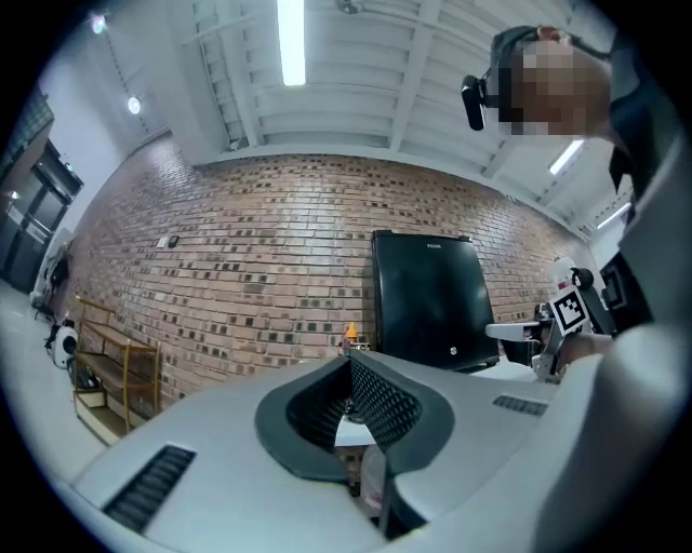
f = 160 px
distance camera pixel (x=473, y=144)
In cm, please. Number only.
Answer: 138.8
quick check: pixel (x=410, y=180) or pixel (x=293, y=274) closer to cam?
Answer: pixel (x=293, y=274)
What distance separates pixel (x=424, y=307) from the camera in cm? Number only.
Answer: 44.2
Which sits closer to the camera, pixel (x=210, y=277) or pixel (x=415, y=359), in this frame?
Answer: pixel (x=415, y=359)
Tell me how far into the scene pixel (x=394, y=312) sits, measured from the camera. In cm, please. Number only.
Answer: 43.9
